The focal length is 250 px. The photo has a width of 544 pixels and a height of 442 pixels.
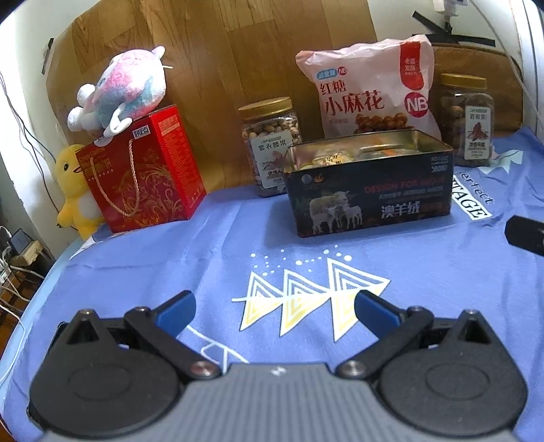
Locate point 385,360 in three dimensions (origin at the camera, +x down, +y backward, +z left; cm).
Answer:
(3.5, -6.0, -3.0)

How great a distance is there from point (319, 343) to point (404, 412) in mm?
152

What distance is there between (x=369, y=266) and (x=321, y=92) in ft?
0.949

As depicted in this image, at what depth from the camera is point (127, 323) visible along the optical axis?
0.257 feet

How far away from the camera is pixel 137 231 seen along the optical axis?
1.299 feet

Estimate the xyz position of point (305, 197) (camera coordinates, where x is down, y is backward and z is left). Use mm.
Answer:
(-39, -271, -29)

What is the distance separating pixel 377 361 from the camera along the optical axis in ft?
0.197

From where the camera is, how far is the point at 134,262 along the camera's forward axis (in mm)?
333

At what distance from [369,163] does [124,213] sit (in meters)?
0.413

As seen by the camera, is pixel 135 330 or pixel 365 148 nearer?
pixel 135 330

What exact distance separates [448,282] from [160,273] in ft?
1.058

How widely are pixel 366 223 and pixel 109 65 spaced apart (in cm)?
48.0

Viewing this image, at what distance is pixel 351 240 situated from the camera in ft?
0.882

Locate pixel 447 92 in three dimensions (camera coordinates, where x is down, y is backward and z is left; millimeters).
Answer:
(-238, -307, -286)

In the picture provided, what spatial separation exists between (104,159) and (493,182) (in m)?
0.646

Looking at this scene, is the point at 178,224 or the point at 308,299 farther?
the point at 178,224

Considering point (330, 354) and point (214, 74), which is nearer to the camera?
point (330, 354)

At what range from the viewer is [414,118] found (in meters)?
0.326

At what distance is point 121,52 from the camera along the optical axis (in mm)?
342

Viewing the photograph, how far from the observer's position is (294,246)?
0.282m

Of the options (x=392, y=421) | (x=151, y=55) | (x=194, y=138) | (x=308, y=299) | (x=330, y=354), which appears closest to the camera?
(x=392, y=421)

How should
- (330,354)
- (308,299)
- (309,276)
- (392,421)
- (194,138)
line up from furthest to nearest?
(194,138), (309,276), (308,299), (330,354), (392,421)

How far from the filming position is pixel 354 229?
286mm
